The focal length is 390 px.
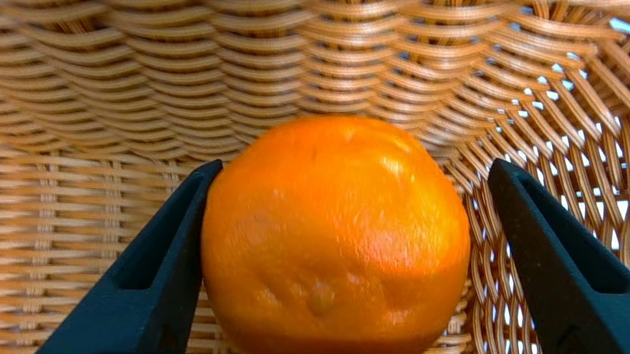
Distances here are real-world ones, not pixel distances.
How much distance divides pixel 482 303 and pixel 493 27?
10.5cm

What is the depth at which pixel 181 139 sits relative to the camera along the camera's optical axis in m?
0.143

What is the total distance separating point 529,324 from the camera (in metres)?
0.133

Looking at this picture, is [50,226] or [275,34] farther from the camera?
[50,226]

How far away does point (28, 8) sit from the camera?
0.309ft

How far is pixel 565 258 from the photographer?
3.40 inches

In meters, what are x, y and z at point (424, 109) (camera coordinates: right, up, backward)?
(0.036, 0.023, -0.129)

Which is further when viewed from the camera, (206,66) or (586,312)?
(206,66)

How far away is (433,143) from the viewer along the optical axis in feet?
0.490

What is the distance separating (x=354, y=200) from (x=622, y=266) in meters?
0.063

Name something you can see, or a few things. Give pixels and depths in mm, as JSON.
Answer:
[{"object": "orange", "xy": [336, 251], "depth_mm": 84}]

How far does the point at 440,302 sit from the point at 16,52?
0.128 meters

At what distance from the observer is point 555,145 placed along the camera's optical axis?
0.409 ft

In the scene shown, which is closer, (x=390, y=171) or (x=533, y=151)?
(x=390, y=171)

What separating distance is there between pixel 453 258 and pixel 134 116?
0.358 feet

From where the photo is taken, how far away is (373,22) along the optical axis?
9.8cm

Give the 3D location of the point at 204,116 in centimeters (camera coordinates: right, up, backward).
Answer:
(-3.7, 2.0, -13.0)

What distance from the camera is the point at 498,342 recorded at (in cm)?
14.3
